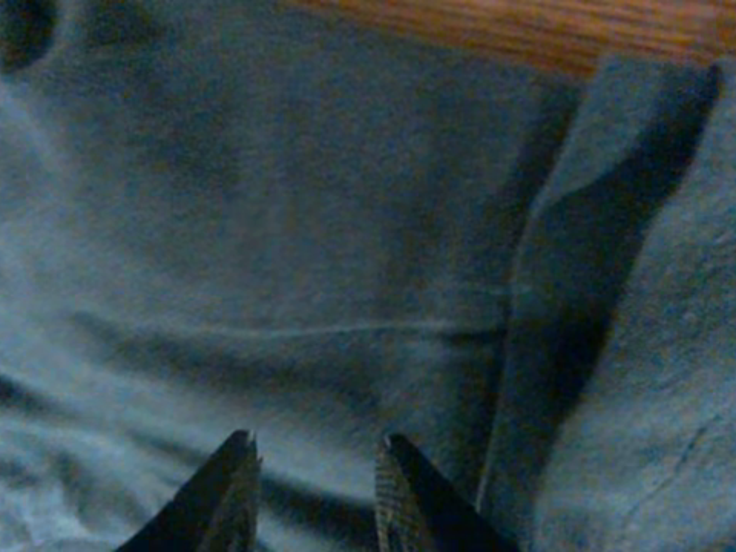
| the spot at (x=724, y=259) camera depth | 3.2 inches |
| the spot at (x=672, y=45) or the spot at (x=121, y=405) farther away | the spot at (x=121, y=405) |
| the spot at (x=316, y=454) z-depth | 4.4 inches |
